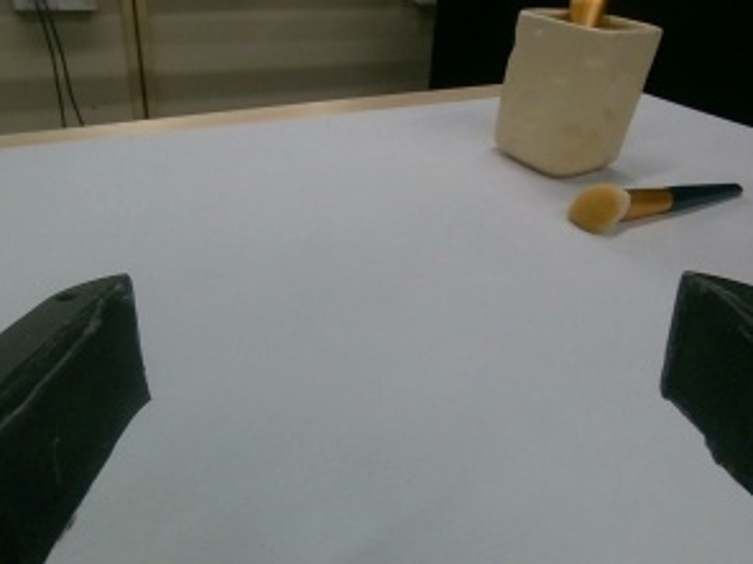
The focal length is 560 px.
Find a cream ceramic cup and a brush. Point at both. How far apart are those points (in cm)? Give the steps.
Cream ceramic cup: at (578, 70), depth ≈ 37.9 cm
Brush: at (608, 205), depth ≈ 34.8 cm
Difference across the image ≈ 9.6 cm
Depth difference = 37.9 − 34.8 = 3.1 cm
Distance = √(difference across the image² + depth difference²) = √(9.6² + 3.1²) = 10.1 cm
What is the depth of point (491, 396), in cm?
22.5
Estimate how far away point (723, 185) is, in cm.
41.6
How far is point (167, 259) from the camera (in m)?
0.29
